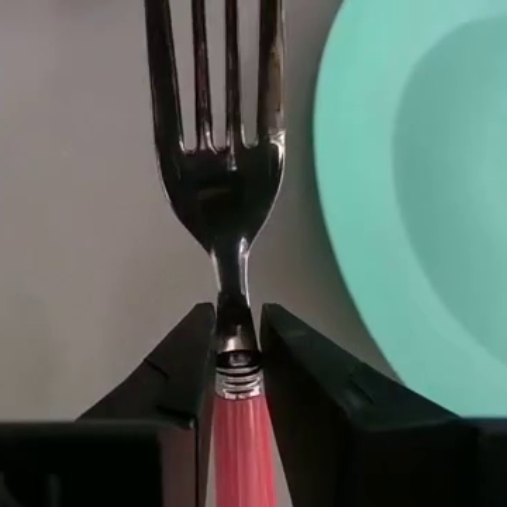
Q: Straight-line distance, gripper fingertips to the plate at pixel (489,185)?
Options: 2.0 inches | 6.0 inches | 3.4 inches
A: 6.0 inches
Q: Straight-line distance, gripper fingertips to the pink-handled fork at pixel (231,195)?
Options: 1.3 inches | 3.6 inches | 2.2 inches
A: 1.3 inches
